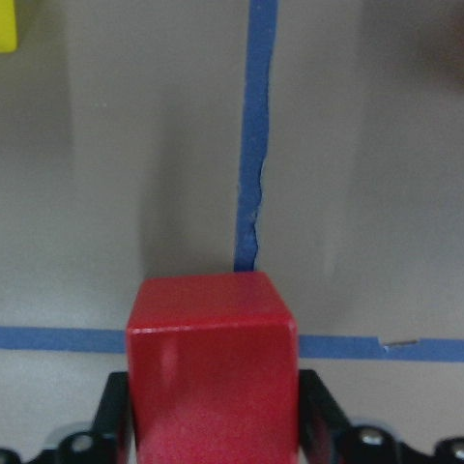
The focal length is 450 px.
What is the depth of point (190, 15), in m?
0.158
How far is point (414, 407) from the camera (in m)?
0.185
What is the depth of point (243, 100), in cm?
16.3
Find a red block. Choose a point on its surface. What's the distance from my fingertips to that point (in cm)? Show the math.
Where the fingertips would meet: at (210, 393), depth: about 16.0 cm
Red block: at (211, 338), depth: about 12.7 cm
Ahead = object depth - fingertip depth = 12.7 - 16.0 = -3.3 cm
Right of the fingertips: about -0.2 cm
Down from the fingertips: about -2.7 cm
Distance = sqrt(ahead^2 + right^2 + down^2) = sqrt((-3.3)^2 + (-0.2)^2 + (-2.7)^2) = 4.3 cm
